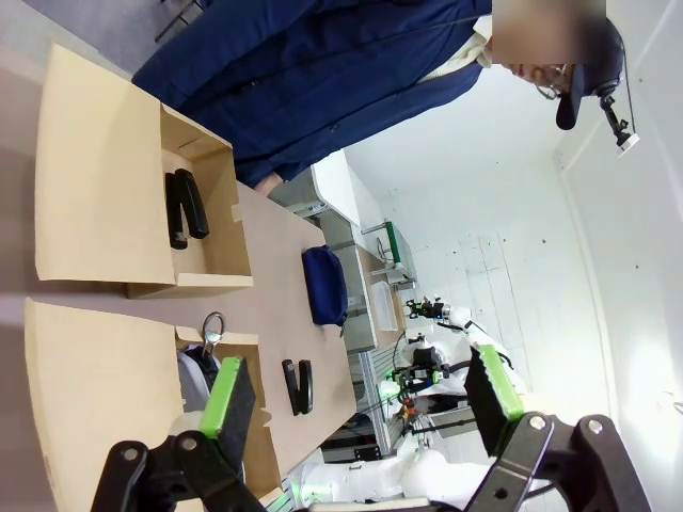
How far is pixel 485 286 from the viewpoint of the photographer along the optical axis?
11.972 feet

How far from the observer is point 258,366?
0.548 metres

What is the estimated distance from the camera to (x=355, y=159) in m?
3.679

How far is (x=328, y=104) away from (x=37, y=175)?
0.498 m

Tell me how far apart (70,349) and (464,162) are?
3987 mm

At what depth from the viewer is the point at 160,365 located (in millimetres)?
347

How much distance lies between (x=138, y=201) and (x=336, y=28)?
1.302 feet

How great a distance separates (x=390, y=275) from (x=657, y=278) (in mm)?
2001

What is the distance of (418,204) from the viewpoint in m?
4.105

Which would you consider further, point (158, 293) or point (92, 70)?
point (158, 293)

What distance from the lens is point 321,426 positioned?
0.876 meters

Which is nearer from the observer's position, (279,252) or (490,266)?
(279,252)

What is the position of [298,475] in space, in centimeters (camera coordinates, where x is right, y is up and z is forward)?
(-11.7, -57.9, 93.6)

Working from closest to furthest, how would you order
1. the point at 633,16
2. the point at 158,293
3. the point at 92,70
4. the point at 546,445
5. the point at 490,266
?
1. the point at 546,445
2. the point at 92,70
3. the point at 158,293
4. the point at 633,16
5. the point at 490,266

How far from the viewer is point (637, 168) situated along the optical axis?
2.173 m

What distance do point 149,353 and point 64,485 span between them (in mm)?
165

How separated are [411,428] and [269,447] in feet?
6.729

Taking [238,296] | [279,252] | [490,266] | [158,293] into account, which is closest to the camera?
[158,293]

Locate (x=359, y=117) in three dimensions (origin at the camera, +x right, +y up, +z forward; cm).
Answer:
(3.3, 26.8, 68.7)

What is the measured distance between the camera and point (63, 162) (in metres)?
0.272

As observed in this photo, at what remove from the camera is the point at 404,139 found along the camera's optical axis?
3407mm

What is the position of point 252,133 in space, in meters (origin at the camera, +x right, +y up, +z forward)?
(-0.166, 0.239, 0.683)

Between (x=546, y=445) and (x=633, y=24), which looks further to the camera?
(x=633, y=24)
